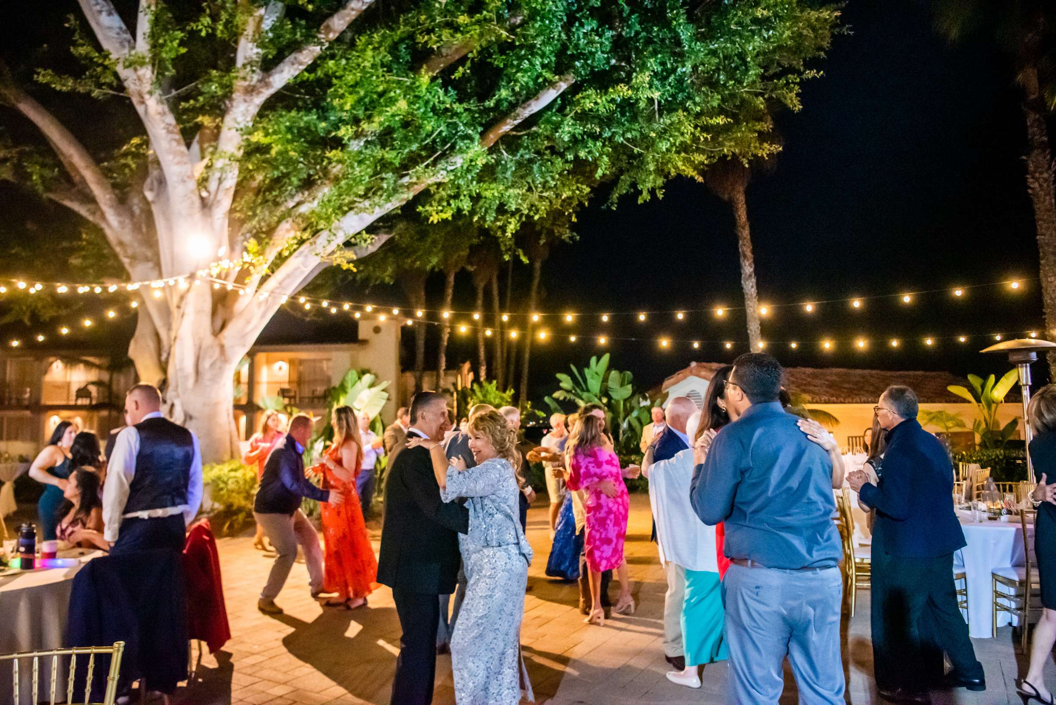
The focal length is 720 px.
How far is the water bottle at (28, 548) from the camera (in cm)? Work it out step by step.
Edge pixels: (27, 522), (27, 569)
Physical size: about 29.3 cm
Size in the image = 569 - 522 = 47 px
Distance from the camera = focal length * physical size / size in the image = 720 * 29.3 / 47 = 448.9 cm
